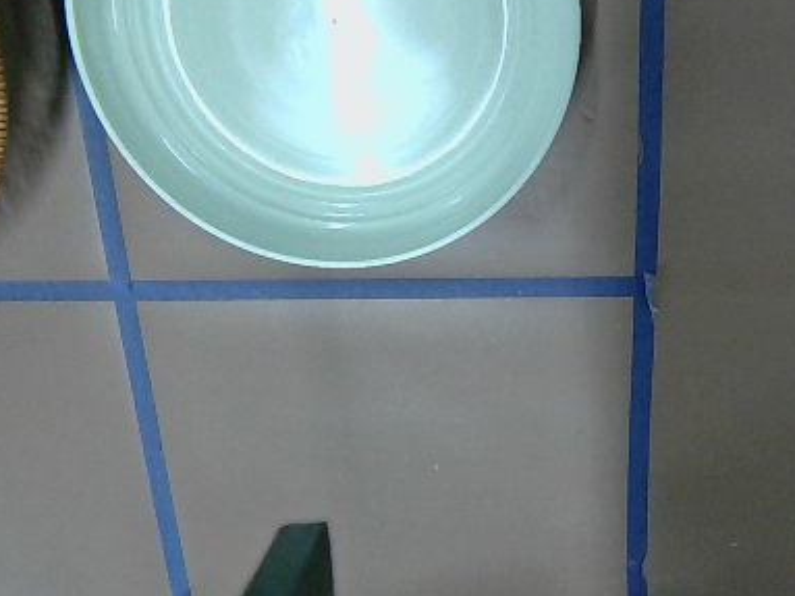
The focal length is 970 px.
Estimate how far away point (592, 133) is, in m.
0.408
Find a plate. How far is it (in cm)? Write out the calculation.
Pixel: (324, 5)
Opposite edges: (67, 5), (578, 5)
Span in the image = 578 - 67 = 511 px
Real span ≈ 19.4 cm
Depth = focal length × real span / span in the image = 970 × 19.4 / 511 = 36.8 cm
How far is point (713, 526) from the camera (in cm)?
47.9
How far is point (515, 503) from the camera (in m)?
0.479
